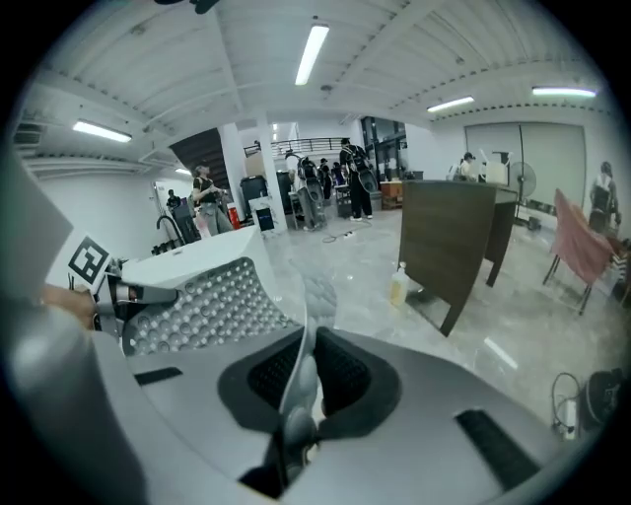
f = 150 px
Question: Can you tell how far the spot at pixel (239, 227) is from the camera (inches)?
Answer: Roughly 42.1 in

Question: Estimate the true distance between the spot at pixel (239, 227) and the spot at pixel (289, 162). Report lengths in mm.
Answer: Roughly 2139 mm

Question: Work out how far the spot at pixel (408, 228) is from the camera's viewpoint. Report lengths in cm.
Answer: Roughly 74.0 cm

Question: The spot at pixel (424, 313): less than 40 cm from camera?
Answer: No

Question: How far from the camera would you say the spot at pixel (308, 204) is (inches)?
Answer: Roughly 106.2 in

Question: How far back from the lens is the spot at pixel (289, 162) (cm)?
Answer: Roughly 254.7 cm

